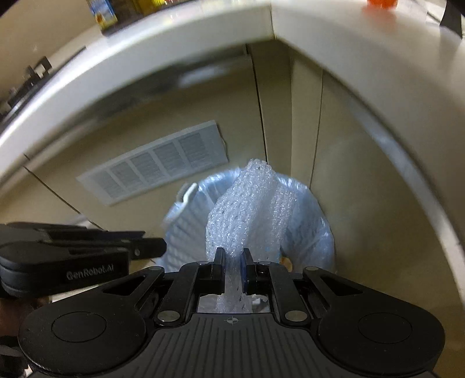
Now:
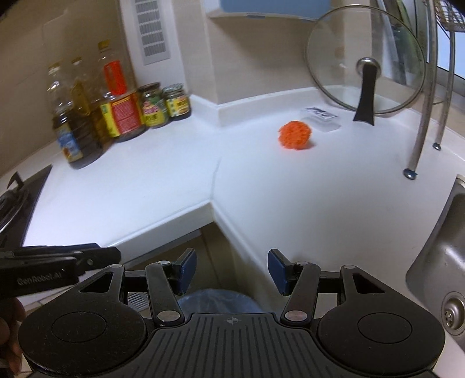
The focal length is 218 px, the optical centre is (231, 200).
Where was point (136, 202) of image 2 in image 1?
[164, 22]
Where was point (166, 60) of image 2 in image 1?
out of view
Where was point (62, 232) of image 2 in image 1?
[66, 74]
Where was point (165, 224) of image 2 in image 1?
[196, 21]
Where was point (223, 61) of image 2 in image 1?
out of view
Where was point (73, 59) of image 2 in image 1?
out of view
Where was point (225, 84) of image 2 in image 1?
out of view
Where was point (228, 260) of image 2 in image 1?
[285, 130]
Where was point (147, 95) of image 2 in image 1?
out of view
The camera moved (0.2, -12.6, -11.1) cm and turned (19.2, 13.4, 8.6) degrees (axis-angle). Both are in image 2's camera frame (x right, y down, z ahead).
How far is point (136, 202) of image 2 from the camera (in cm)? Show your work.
Same point in image 1: (164, 22)
Lens distortion: too large to triangulate
Depth by eye ~ 32.0 cm
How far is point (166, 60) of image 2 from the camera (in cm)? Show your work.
Same point in image 1: out of view, so can't triangulate
Depth by eye ~ 52.2 cm
